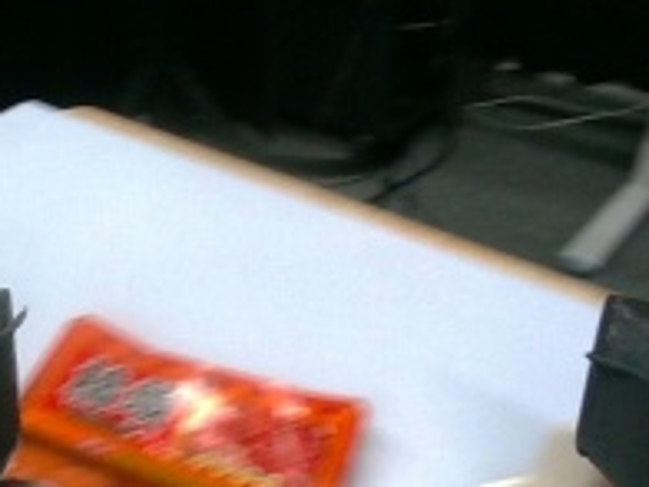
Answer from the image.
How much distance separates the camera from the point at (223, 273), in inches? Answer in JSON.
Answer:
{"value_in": 19.3}
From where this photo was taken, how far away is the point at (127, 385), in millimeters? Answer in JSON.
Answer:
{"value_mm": 388}
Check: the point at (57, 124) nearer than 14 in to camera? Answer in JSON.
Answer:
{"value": false}
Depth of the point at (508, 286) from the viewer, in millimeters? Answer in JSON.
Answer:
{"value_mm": 484}
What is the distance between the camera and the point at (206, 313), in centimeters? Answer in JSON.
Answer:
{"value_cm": 45.7}
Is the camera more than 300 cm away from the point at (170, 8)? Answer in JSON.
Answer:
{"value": false}
